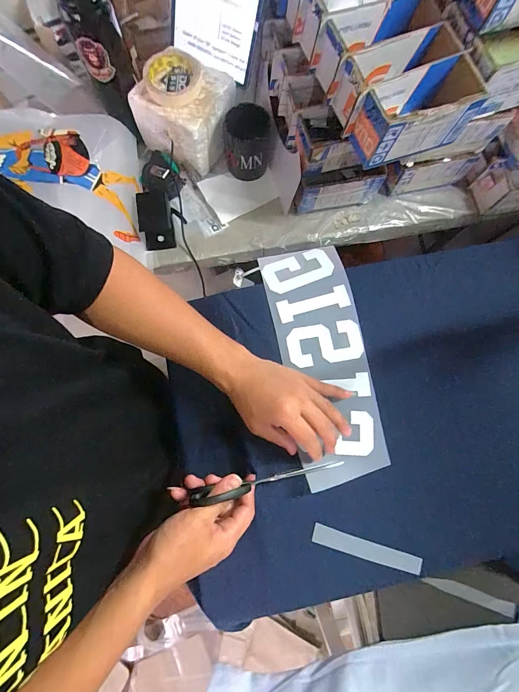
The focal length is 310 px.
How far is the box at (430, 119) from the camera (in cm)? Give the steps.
Edge pixels: (351, 143), (484, 85)
True size ≈ 19.9 cm
Size in the image = √((484 - 351)² + (143 - 85)²) = 145 px
Distance from the camera = focal length · true size / size in the image = 310 · 19.9 / 145 = 42.5 cm
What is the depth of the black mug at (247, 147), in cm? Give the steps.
Edge pixels: (247, 102), (247, 181)
True size ≈ 14.9 cm
Size in the image = 181 - 102 = 79 px
Distance from the camera = focal length · true size / size in the image = 310 · 14.9 / 79 = 58.5 cm
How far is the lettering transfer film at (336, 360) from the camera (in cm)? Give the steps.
Edge pixels: (300, 251), (351, 480)
True size ≈ 31.8 cm
Size in the image = √((351 - 300)² + (480 - 251)²) = 235 px
Distance from the camera = focal length · true size / size in the image = 310 · 31.8 / 235 = 41.9 cm
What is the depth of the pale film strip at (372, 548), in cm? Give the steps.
Edge pixels: (313, 532), (421, 569)
True size ≈ 13.7 cm
Size in the image = √((421 - 313)² + (569 - 532)²) = 114 px
Distance from the camera = focal length · true size / size in the image = 310 · 13.7 / 114 = 37.3 cm
